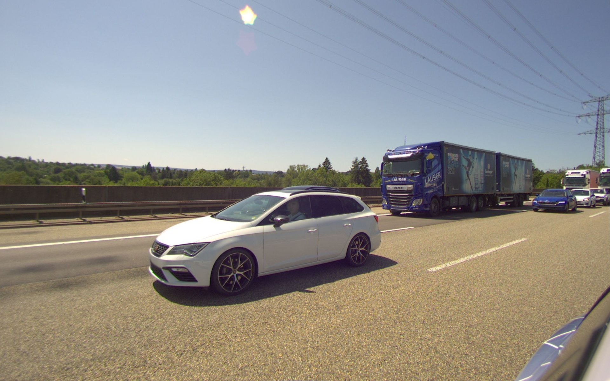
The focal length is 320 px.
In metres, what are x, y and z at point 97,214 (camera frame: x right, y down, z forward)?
(-8.91, 1.17, 13.80)

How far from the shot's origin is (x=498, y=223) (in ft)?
43.5

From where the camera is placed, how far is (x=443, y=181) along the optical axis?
16834 mm

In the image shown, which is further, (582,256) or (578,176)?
(578,176)

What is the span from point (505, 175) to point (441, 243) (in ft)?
60.0

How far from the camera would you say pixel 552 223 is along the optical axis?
13.1 meters

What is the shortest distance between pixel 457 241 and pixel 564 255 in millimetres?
2291

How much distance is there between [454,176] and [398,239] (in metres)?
10.5

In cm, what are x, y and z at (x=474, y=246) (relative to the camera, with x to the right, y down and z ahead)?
(446, 147, 809)

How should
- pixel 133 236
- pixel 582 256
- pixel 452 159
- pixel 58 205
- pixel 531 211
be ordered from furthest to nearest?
pixel 531 211
pixel 452 159
pixel 58 205
pixel 133 236
pixel 582 256

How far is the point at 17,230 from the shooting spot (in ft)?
34.1

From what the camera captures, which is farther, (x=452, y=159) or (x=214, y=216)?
(x=452, y=159)

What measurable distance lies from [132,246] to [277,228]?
4.78m

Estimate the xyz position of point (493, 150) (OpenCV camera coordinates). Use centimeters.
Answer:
(1306, -240, 2134)

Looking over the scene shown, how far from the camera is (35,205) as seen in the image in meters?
11.5

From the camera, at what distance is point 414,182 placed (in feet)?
52.0

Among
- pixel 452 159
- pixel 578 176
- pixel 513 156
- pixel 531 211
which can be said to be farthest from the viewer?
pixel 578 176

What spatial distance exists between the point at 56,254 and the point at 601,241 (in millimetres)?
13939

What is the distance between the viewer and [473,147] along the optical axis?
19287 millimetres

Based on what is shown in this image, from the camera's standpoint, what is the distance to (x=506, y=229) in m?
11.4

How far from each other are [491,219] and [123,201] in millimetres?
17176

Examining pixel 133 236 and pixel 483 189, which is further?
pixel 483 189

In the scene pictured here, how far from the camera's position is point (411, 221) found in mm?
13793
